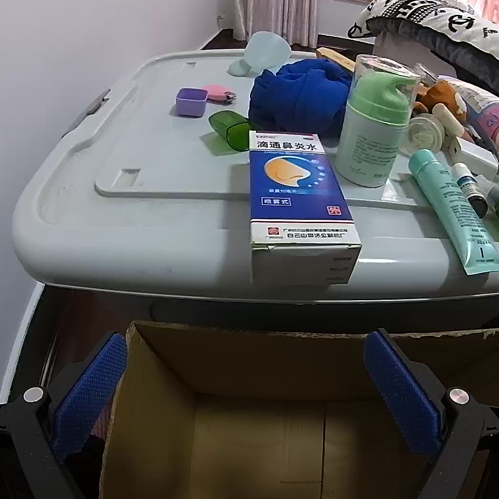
Quick check: width of the cardboard box @ column 304, row 239? Use a full sentence. -> Measured across, the cardboard box @ column 304, row 239 comes to 5 centimetres.
What distance is there between the blue cloth @ column 301, row 98 and the purple box @ column 190, row 100? Use a full sentence. -> A straight line from the blue cloth @ column 301, row 98 to the purple box @ column 190, row 100 would be 12 centimetres long.
Of the two, the blue cloth @ column 301, row 98 and the cardboard box @ column 304, row 239, which one is farther back? Use a full sentence. -> Of the blue cloth @ column 301, row 98 and the cardboard box @ column 304, row 239, the one sitting further away is the blue cloth.
